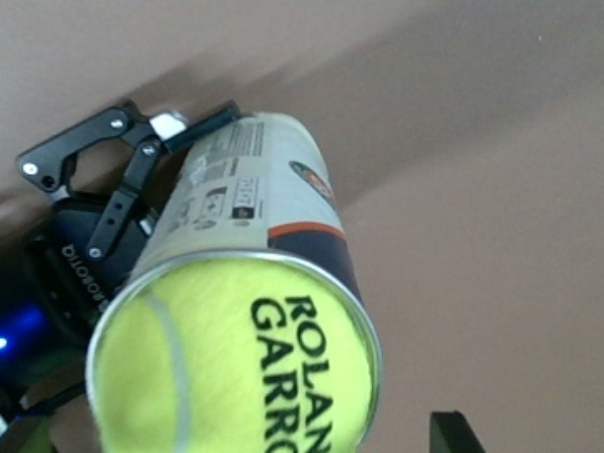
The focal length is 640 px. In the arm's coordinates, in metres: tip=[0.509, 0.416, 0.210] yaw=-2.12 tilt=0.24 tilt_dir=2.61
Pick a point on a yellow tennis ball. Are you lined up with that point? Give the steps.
Yellow tennis ball: at (233, 392)
Where the gripper would land: (242, 423)
Gap right in the picture ≈ 0.000 m
Gap up in the picture ≈ 0.026 m
Picture right, in the arm's axes = (cos(yaw), sin(yaw)) = (cos(-2.12), sin(-2.12)) = (-0.522, -0.853)
Picture up, in the arm's axes = (-sin(yaw), cos(yaw)) = (0.853, -0.522)
Move = gap right · picture right + gap up · picture up = 0.000 · (-0.522, -0.853) + 0.026 · (0.853, -0.522) = (0.022, -0.014) m
Target = tip + move = (0.509, 0.416) + (0.022, -0.014) = (0.531, 0.402) m
Length of the move = √(0.022² + (-0.014)²) = 0.026 m
Lined up (within 0.02 m)? 0.026 ≥ 0.02, so no
